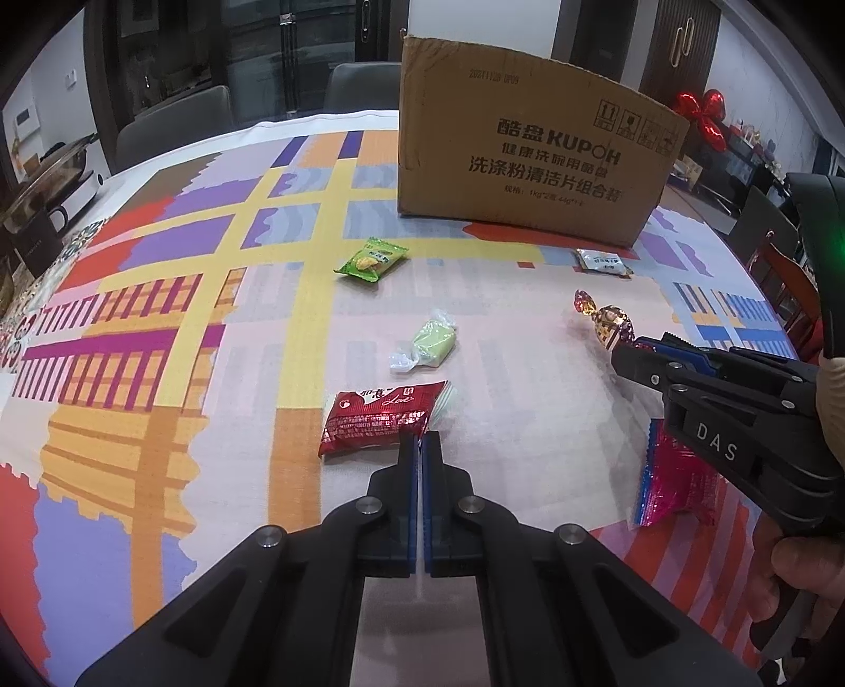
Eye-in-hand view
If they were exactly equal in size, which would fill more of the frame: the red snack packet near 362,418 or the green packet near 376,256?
the red snack packet

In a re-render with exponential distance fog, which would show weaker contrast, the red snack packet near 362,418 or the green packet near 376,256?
the green packet

